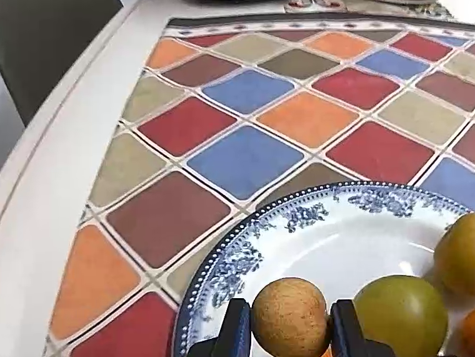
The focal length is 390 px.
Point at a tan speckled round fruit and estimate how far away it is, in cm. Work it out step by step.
Position in the image: (289, 309)
Opposite edges: (252, 323), (326, 318)
Size in pixels = √((326 - 252)² + (323 - 318)²) = 74 px
Actual size ≈ 2.2 cm
Distance = focal length · actual size / size in pixels = 390 · 2.2 / 74 = 11.6 cm
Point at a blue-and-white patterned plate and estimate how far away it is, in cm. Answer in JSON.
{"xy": [337, 235], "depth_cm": 23.6}
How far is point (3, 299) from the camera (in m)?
0.20
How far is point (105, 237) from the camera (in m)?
0.24
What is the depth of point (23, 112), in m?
0.51
